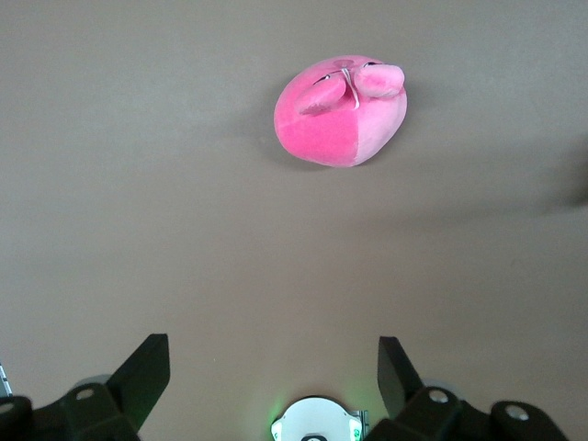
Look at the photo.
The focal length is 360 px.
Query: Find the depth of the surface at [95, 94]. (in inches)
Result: 23.3 in
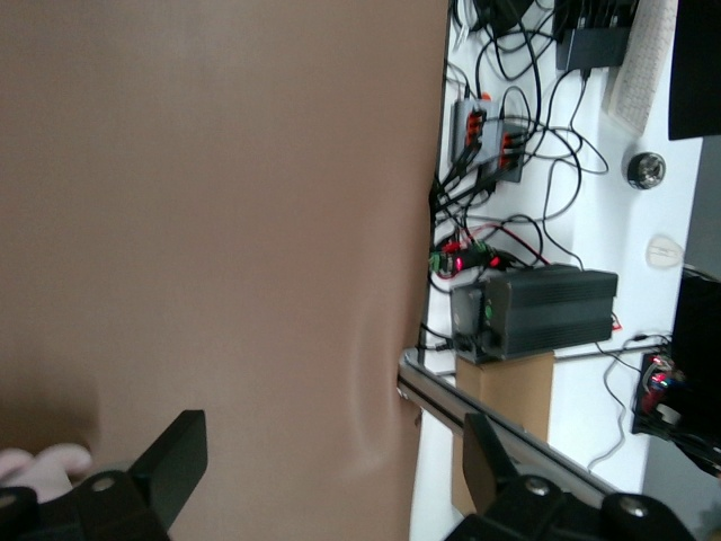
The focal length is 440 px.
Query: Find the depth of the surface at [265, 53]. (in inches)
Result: 21.1 in
